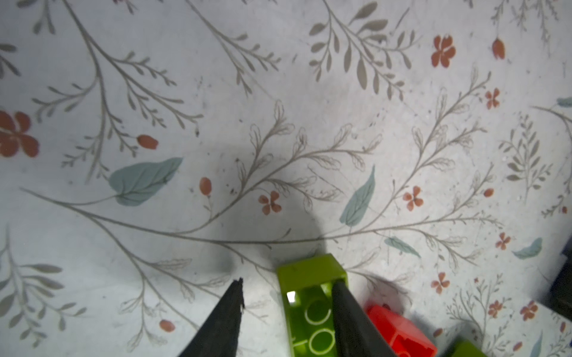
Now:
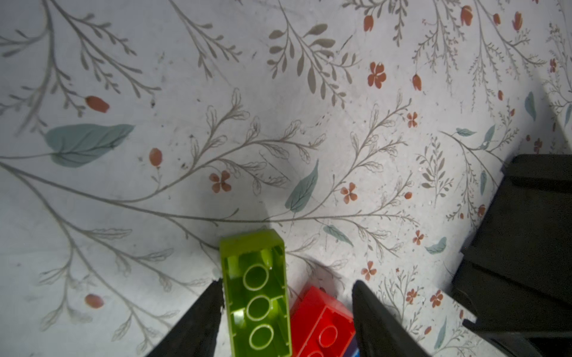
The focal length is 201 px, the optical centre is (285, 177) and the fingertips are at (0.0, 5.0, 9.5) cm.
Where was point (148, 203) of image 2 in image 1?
[203, 232]
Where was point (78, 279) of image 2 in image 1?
[151, 306]
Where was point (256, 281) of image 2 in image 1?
[318, 315]
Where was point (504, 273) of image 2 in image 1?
out of view
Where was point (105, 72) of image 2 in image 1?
[150, 108]
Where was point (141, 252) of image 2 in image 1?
[202, 279]
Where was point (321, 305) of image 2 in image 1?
[391, 330]
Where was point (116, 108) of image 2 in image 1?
[164, 143]
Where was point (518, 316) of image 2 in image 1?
out of view
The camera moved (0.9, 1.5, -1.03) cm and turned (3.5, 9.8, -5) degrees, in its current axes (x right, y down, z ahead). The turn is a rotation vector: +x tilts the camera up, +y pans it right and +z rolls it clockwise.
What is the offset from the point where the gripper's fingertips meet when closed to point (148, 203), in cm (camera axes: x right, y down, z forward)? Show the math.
Same point in image 1: (203, 232)
Lens distortion: small
Without the rotation = (203, 232) rotated by (-3.5, -9.8, 5) degrees = (152, 242)
Shift in y = 242 - 203 = 39 px
Pixels from centre = 242 - 177 = 65 px
Depth = (focal length × move down - pixels from centre × move ahead) / shift = (201 × 1.5 - 65 × (-1.03)) / 39 = (301.5 - (-66.95)) / 39 = 368.45 / 39 = 9.4 cm
Right of the camera = (x - centre x) × depth / focal length = (148 - 285) × 9.4 / 201 = -6.4 cm
Down from the camera = (y - centre y) × depth / focal length = (203 - 177) × 9.4 / 201 = 1.2 cm
Offset = (right, down, depth) - fingertips = (-6.4, 1.2, 9.4) - (0.0, 5.0, 9.5) = (-6.4, -3.8, -0.1) cm
Between the fingers? no
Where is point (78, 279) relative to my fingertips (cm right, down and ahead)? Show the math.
Same point in image 1: (151, 306)
Lens distortion: small
Without the rotation = (151, 306) rotated by (-3.5, -9.8, 5) degrees = (72, 330)
Shift in y = 330 - 279 = 51 px
Pixels from centre = 330 - 177 = 153 px
Depth = (focal length × move down - pixels from centre × move ahead) / shift = (201 × 1.5 - 153 × (-1.03)) / 51 = (301.5 - (-157.59)) / 51 = 459.09 / 51 = 9.0 cm
Right of the camera ≈ -9.3 cm
Down from the camera ≈ 4.3 cm
Offset = (right, down, depth) - fingertips = (-9.3, 4.3, 9.0) - (0.0, 5.0, 9.5) = (-9.3, -0.7, -0.5) cm
Between the fingers? no
